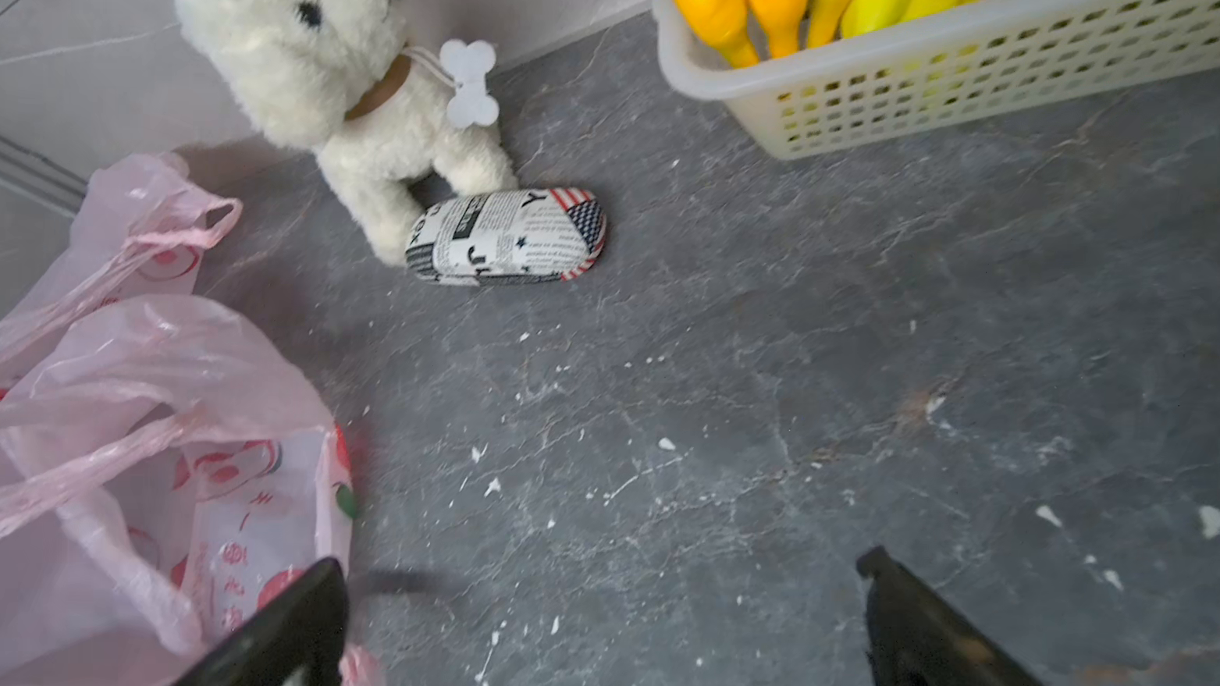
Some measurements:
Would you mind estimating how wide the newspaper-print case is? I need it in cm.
Around 6.2 centimeters
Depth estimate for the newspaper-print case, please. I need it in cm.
Around 34.2 centimeters
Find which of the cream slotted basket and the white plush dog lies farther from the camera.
The white plush dog
